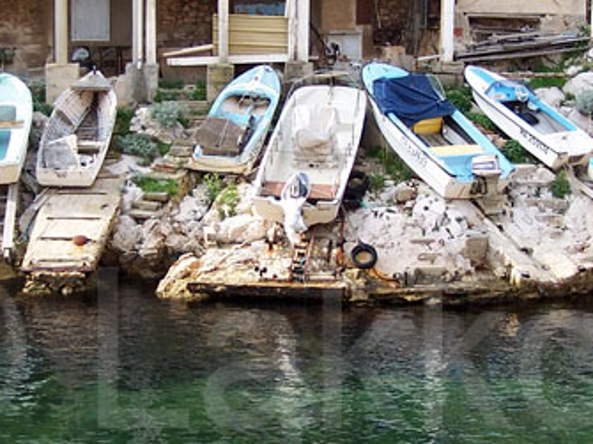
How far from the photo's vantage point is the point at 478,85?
1104 inches

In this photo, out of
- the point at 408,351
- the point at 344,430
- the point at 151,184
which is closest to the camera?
the point at 344,430

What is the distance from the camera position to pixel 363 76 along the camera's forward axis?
28040 mm

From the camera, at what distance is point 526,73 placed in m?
29.5

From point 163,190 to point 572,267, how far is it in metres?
8.25

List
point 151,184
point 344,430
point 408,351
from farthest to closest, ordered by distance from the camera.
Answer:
point 151,184
point 408,351
point 344,430

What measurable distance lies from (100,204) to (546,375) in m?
9.77

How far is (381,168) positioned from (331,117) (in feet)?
5.57

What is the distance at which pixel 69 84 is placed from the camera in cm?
2766

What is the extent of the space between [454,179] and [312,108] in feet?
14.0

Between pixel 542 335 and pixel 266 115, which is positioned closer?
pixel 542 335

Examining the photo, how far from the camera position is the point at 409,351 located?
20332mm

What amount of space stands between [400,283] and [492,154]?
12.5ft

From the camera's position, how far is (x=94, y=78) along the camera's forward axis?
27346 millimetres

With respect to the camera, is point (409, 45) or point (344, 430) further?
point (409, 45)

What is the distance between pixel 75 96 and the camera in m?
27.3

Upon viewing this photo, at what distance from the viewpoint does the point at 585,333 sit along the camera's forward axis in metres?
21.4

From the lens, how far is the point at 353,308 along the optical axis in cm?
2267

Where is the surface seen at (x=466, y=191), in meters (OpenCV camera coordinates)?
(3.36, -0.60, 24.50)

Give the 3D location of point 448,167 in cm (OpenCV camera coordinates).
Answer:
(303, -110, 2471)

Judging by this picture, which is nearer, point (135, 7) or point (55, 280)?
point (55, 280)

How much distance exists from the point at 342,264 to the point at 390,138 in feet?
13.8

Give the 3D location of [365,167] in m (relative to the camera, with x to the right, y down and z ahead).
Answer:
(1.46, -1.16, 26.24)
